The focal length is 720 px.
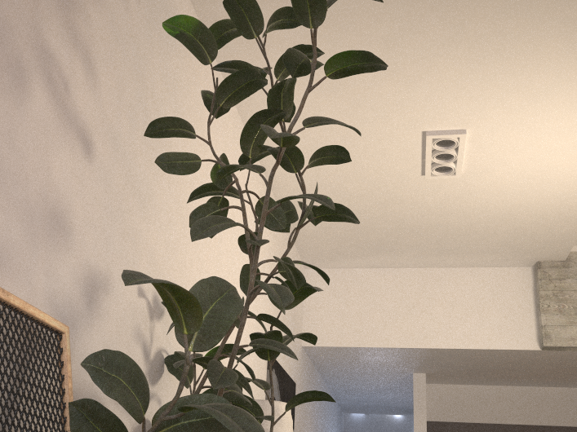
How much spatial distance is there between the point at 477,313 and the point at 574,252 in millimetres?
1062

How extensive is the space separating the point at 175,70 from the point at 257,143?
931mm

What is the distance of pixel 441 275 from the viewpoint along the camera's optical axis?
7265mm

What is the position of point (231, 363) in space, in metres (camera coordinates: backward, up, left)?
(-1.98, -0.41, 0.16)

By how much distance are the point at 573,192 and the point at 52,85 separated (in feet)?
14.5

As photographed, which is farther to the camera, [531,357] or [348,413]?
[348,413]

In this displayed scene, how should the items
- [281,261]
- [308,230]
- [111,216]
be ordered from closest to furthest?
[281,261] → [111,216] → [308,230]

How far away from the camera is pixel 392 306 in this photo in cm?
722

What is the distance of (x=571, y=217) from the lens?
19.7ft

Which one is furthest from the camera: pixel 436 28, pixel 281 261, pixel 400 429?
pixel 400 429

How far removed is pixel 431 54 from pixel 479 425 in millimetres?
5321

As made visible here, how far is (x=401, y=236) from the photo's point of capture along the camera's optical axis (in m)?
6.57

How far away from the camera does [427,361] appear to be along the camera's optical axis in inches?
297

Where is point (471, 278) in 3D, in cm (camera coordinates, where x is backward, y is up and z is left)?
(-720, -62, -179)

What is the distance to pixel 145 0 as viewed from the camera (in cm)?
308

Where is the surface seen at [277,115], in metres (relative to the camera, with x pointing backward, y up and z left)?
(-2.66, 0.37, 0.04)

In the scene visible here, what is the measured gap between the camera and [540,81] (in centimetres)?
428

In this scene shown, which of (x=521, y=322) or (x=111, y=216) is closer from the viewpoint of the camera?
(x=111, y=216)

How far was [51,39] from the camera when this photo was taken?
224cm

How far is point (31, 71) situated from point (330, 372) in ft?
22.1

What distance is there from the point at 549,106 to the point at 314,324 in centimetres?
352

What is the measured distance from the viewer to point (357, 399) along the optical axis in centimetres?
1010

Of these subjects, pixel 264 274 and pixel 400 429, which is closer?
pixel 264 274
